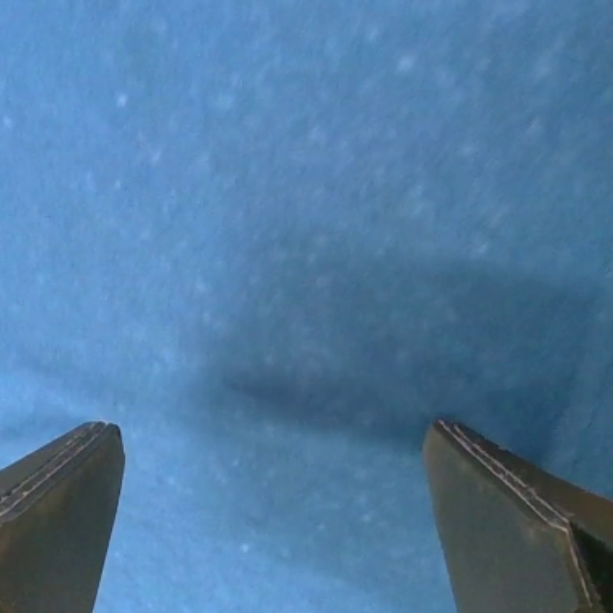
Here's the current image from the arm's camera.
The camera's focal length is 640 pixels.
How far past the fingertips, in the pointing direction, is the blue cloth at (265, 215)?

The blue cloth is 39 millimeters ahead.

